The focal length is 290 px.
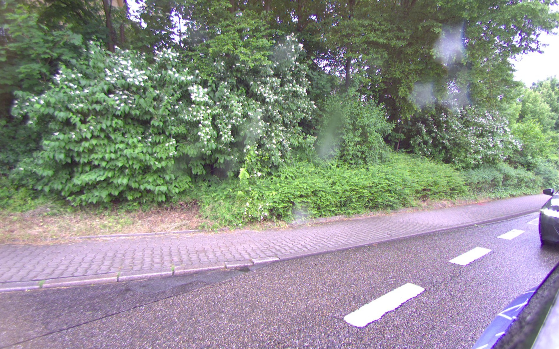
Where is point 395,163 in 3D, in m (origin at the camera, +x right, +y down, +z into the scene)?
(4.21, -0.25, 10.16)

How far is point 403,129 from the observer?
13.4 metres

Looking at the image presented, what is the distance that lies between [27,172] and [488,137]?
17.3 meters

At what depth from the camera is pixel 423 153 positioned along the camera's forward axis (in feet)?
42.7

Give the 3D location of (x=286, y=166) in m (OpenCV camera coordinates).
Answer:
(0.31, -0.13, 7.91)

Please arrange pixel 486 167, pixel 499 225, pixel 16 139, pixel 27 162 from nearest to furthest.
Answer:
pixel 27 162
pixel 16 139
pixel 499 225
pixel 486 167

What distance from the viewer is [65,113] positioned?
17.7 ft

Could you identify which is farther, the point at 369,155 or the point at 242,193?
the point at 369,155

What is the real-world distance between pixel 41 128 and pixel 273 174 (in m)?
5.32

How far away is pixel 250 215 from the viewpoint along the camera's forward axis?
21.5 feet

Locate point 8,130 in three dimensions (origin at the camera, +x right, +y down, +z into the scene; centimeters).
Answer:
(-637, -94, 689)

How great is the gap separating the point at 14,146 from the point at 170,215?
12.5 ft

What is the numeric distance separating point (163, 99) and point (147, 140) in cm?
93

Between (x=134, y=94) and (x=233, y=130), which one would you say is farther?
(x=233, y=130)

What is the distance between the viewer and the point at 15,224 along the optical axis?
18.4ft

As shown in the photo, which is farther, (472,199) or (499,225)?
(472,199)

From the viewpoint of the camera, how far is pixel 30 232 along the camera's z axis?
17.4 ft

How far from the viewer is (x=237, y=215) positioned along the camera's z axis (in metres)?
6.68

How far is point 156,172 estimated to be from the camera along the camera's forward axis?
650 centimetres

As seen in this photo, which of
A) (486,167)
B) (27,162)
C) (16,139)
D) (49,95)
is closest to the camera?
(49,95)

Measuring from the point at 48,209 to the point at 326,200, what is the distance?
6.38 metres

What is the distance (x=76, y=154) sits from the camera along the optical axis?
5.85 metres

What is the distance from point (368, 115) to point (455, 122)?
20.4 ft
